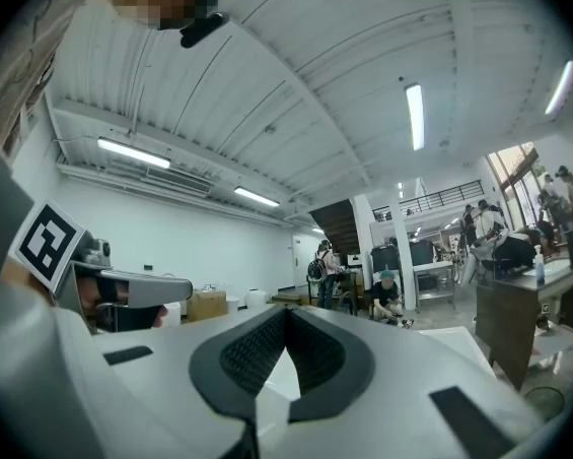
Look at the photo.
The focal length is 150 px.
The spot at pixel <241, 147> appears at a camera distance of 225.5 centimeters.
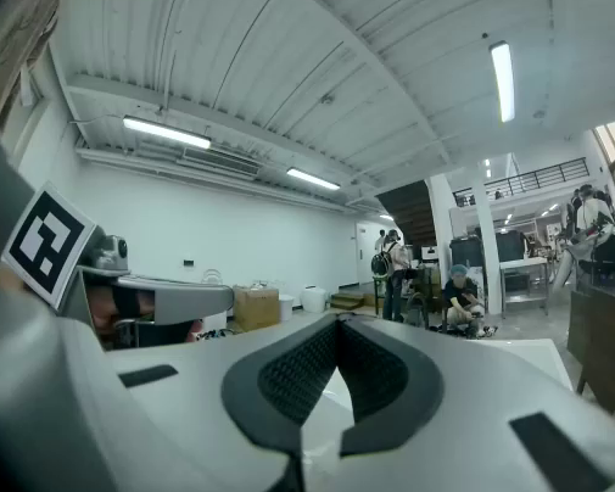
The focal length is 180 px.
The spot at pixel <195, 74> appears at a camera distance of 133.8 centimeters.
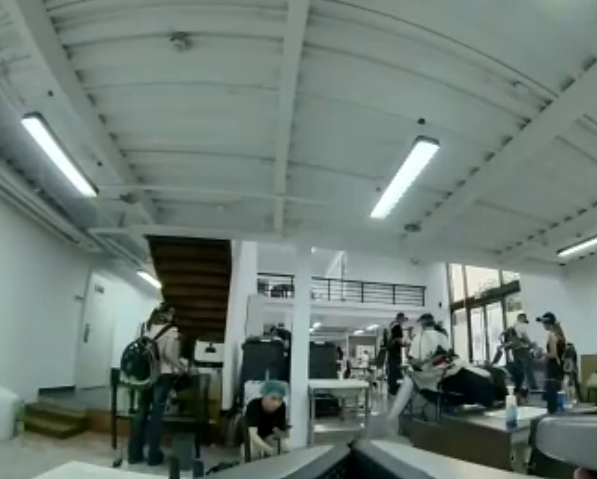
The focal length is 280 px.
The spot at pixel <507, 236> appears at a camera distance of 372.9 centimeters.
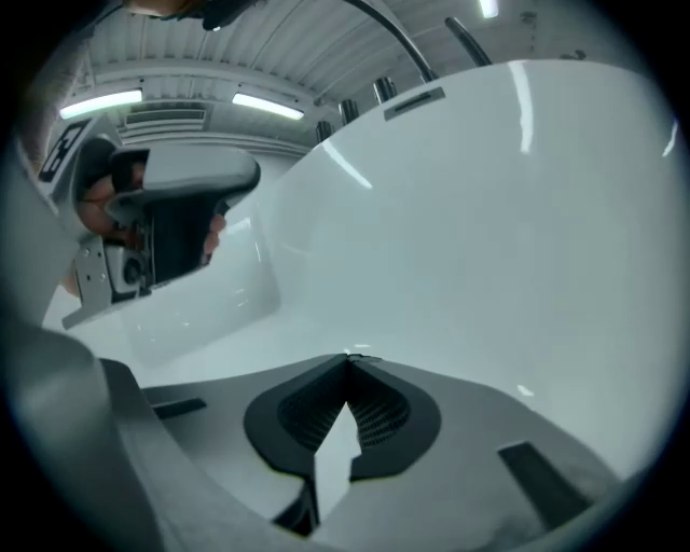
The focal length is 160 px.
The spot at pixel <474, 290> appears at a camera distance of 20.4 centimeters.
